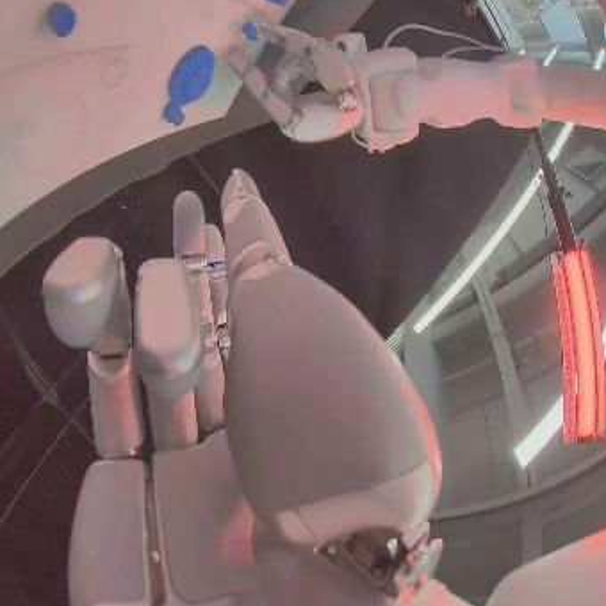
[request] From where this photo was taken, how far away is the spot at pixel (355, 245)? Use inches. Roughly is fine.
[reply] The spot at pixel (355, 245) sits about 42 in away.
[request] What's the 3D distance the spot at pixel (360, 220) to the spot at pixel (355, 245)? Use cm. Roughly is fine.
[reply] Approximately 9 cm.
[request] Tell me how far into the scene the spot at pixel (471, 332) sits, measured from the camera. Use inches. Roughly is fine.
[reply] Roughly 96 in from the viewpoint.
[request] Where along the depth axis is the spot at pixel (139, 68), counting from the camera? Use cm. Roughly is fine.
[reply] That's 13 cm.
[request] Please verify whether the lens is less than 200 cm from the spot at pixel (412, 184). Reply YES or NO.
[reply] YES.
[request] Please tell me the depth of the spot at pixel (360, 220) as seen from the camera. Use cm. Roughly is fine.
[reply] Approximately 102 cm.
